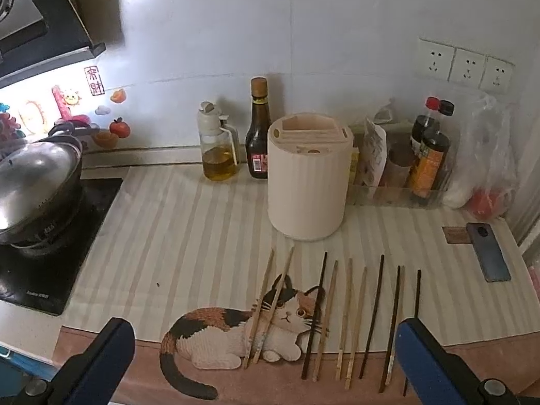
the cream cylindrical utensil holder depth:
509 millimeters
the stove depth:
609 millimeters
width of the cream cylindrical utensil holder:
143 millimeters
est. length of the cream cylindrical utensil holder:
248 millimeters
